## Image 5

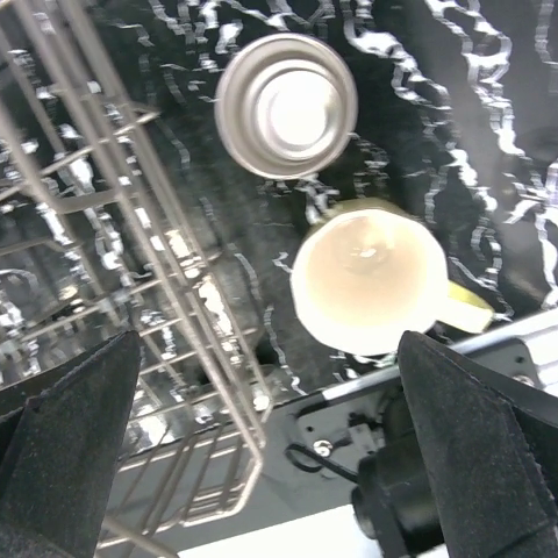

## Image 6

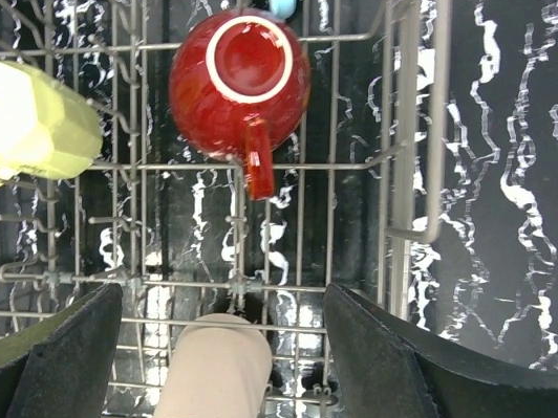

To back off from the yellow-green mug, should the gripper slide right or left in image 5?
Left
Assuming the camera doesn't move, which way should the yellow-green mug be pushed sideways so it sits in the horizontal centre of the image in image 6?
Right
